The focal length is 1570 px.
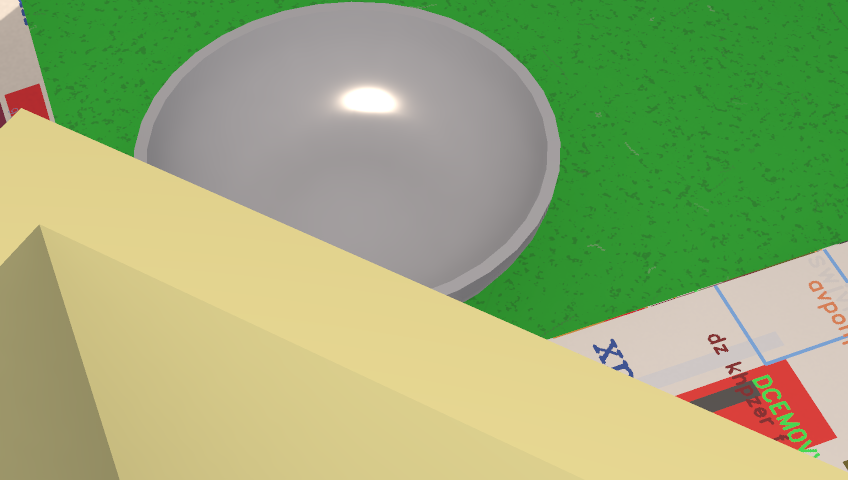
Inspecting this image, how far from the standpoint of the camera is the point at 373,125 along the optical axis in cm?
40.3

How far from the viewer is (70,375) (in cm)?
18.6

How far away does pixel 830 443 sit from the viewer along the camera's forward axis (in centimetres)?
33.3

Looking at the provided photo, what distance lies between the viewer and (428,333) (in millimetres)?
157

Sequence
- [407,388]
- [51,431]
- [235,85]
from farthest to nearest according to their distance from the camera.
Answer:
[235,85]
[51,431]
[407,388]

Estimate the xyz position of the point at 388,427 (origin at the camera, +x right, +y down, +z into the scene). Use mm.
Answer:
(-4, 19, 159)

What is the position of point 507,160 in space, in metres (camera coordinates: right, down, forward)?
(0.020, -0.019, 0.385)

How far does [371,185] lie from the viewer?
15.41 inches

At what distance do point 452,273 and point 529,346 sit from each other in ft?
0.70

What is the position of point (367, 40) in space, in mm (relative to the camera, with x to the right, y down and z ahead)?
(-14, -51, 401)

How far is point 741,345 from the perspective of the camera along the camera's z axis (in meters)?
0.35

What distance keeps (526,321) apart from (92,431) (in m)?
0.18

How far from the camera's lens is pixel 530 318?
1.213ft

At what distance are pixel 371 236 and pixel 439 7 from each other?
3.46 inches

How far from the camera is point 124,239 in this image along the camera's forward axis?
0.544 feet

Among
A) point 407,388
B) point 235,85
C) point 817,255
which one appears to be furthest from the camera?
point 235,85

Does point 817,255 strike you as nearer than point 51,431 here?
No

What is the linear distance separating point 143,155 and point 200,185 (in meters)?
0.02

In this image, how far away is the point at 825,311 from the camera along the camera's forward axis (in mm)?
355

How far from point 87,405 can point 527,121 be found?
206 millimetres

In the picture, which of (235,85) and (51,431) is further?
(235,85)

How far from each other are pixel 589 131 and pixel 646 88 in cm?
2.2
